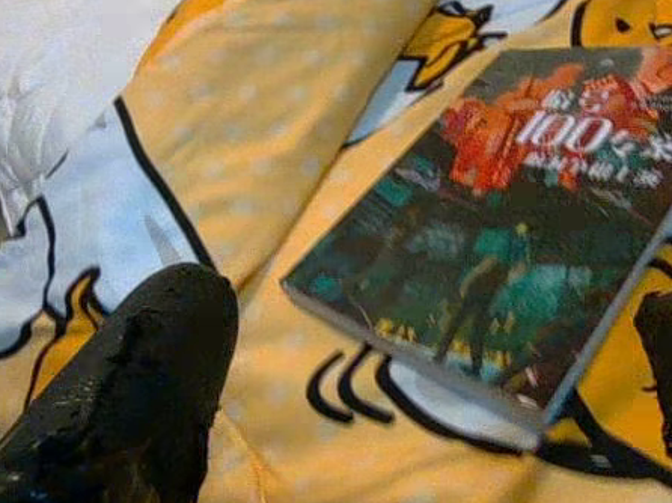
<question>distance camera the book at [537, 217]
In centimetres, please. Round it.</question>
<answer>26</answer>
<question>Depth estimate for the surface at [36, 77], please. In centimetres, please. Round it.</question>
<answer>68</answer>
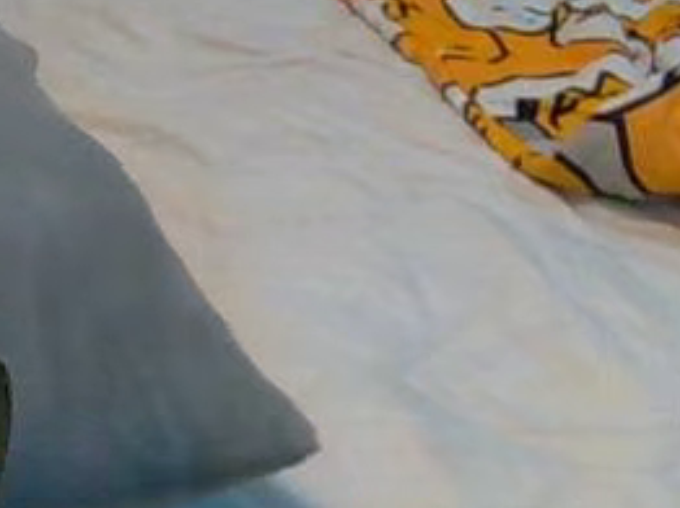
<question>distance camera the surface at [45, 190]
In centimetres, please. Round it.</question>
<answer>35</answer>
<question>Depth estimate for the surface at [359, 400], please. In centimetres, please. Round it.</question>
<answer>46</answer>
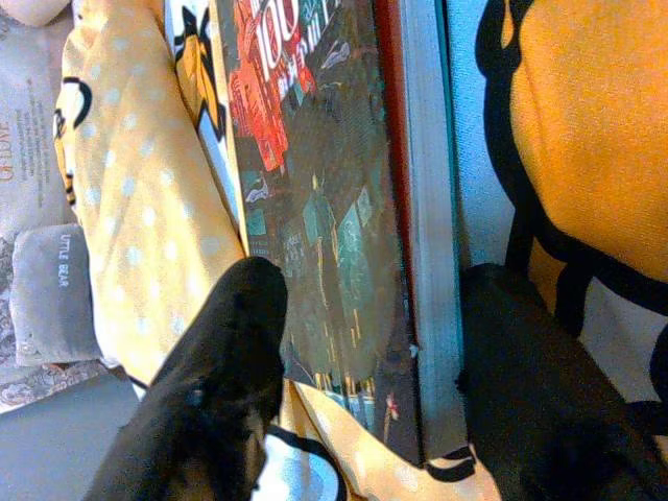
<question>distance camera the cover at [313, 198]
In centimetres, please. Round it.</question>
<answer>14</answer>
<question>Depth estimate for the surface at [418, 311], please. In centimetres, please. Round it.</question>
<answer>9</answer>
